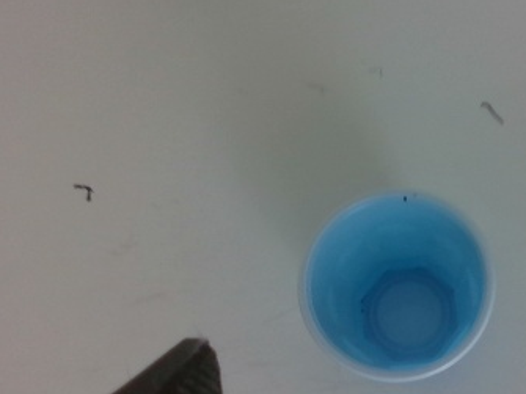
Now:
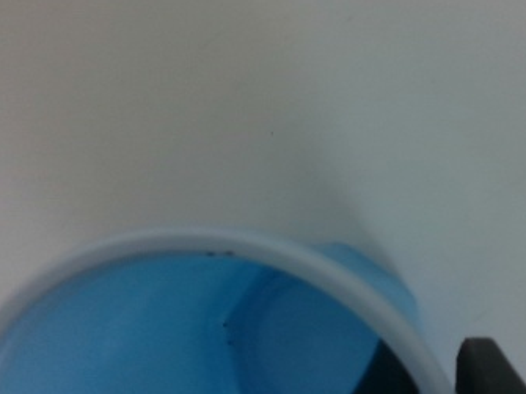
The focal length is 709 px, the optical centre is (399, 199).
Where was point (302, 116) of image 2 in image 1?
[434, 194]
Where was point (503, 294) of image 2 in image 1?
[525, 293]
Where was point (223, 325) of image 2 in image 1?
[376, 291]
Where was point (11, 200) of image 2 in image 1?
[277, 213]
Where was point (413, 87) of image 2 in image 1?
[491, 187]
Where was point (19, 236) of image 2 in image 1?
[277, 232]
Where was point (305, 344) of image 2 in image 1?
[417, 308]
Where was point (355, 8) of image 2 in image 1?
[468, 149]
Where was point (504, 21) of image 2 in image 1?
out of view
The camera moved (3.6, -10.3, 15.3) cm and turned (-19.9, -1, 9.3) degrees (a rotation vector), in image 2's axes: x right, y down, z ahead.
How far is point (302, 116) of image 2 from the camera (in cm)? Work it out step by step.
Same point in image 1: (434, 194)
Lens distortion: small
With the camera's turn undone = (434, 194) rotated by (19.9, 1, -9.3) degrees = (427, -70)
Shift in y = -70 - 116 = -186 px
Pixels from centre = -70 - 199 = -269 px
Depth = (focal length × move down - pixels from centre × move ahead) / shift = (709 × (-10.3) - (-269) × 15.3) / (-186) = (-7302.7 - (-4115.7)) / (-186) = -3187 / (-186) = 17.1 cm
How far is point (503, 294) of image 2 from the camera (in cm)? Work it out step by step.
Same point in image 1: (525, 293)
Lens distortion: small
With the camera's turn undone = (525, 293) rotated by (19.9, 1, -9.3) degrees = (534, 21)
Shift in y = 21 - 294 = -273 px
Pixels from centre = 21 - 199 = -178 px
Depth = (focal length × move down - pixels from centre × move ahead) / shift = (709 × (-10.3) - (-178) × 15.3) / (-273) = (-7302.7 - (-2723.4)) / (-273) = -4579.3 / (-273) = 16.8 cm
